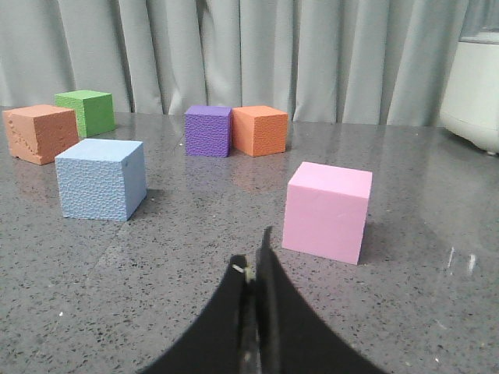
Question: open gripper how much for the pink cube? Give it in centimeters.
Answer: The pink cube: about 6.2 cm.

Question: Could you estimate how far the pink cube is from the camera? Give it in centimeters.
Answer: 29.8 cm.

